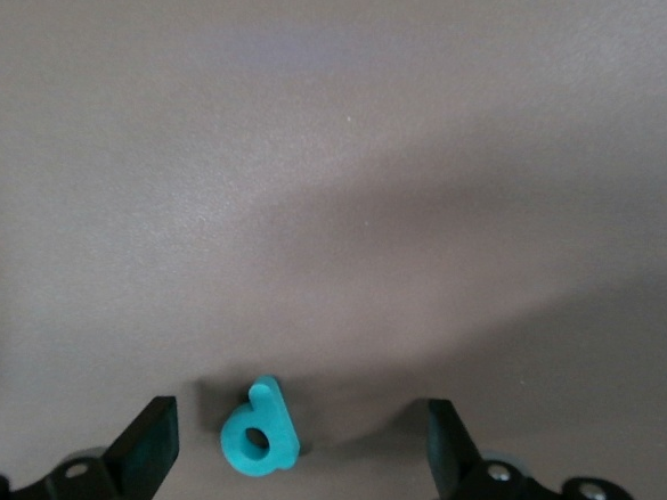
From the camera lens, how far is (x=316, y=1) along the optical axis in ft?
0.457

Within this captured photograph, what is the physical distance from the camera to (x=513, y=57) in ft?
0.440

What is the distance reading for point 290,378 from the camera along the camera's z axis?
0.155 m

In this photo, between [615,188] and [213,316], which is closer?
[615,188]

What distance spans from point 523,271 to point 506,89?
0.057 metres

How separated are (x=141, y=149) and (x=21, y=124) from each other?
0.047 metres

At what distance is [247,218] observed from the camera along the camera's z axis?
5.91 inches

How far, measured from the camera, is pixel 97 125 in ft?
0.501

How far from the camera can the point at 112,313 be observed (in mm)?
160

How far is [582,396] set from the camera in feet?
0.470

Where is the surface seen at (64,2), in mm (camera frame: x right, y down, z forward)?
(-92, -84, 149)

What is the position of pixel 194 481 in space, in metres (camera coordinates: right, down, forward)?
(-0.052, 0.087, 0.164)

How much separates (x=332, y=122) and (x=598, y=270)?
97 mm

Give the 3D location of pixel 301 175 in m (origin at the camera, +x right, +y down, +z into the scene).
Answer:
(-0.011, -0.025, 0.146)

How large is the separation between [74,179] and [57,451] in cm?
10.5

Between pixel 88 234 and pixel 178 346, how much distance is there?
0.052m

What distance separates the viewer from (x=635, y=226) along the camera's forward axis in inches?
5.33

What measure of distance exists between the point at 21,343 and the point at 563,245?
197 millimetres

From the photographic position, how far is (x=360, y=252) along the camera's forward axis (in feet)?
0.481

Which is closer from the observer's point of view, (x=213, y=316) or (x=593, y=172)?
(x=593, y=172)
